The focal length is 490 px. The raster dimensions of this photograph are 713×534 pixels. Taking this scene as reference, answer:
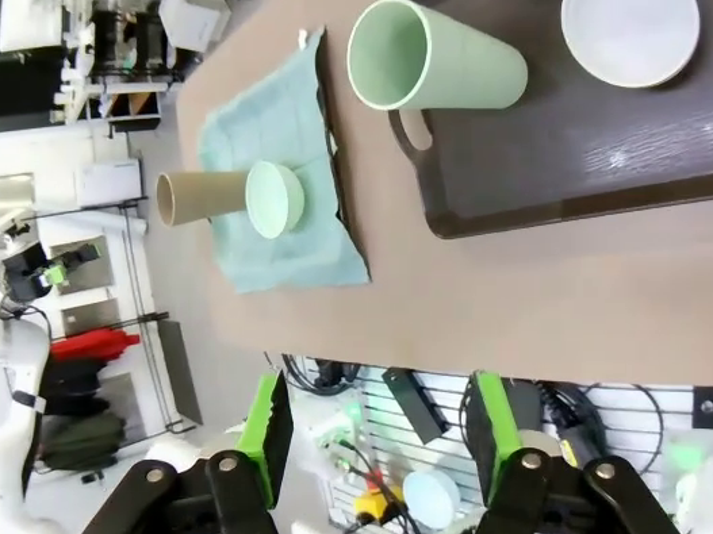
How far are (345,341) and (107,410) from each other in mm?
3825

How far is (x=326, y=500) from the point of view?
1.124 m

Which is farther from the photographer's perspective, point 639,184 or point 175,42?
point 175,42

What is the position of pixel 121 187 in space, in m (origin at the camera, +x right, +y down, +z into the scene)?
(-1.905, -0.641, 3.638)

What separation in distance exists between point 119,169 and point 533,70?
3.866 metres

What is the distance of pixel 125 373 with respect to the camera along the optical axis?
3814mm

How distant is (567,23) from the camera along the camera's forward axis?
33.7 centimetres

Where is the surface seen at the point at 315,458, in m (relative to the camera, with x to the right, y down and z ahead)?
(-0.083, 0.387, 0.940)

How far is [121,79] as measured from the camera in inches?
99.27

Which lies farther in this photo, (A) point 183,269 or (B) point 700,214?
(A) point 183,269

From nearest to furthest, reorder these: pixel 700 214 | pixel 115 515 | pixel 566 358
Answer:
pixel 115 515 → pixel 700 214 → pixel 566 358

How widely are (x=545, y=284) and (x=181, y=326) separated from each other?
11.904 feet

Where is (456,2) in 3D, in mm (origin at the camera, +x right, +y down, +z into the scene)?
(105, -282, 464)

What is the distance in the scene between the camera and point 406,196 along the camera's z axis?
0.578 metres

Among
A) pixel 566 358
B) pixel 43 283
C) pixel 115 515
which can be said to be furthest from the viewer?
pixel 43 283

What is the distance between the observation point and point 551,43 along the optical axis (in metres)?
0.400

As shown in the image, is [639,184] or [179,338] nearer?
[639,184]

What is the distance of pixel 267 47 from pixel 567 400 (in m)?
0.699

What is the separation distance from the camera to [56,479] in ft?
11.248

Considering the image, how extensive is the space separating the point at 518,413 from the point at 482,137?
0.401m

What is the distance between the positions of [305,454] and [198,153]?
0.657 m

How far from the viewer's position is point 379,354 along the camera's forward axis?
0.666m

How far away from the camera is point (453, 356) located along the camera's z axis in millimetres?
568
